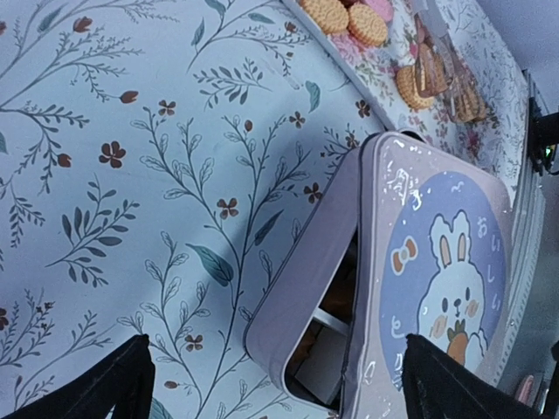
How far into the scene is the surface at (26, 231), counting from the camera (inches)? 5.2in
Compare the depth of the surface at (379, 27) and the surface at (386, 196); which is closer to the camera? the surface at (386, 196)
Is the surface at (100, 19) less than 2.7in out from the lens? no
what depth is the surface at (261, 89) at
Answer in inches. 8.0in
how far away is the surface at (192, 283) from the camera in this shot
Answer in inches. 6.7in
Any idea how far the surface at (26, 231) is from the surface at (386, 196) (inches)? 8.0in
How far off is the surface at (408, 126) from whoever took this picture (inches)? 10.1in
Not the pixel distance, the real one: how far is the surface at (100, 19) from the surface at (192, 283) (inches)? 7.6in
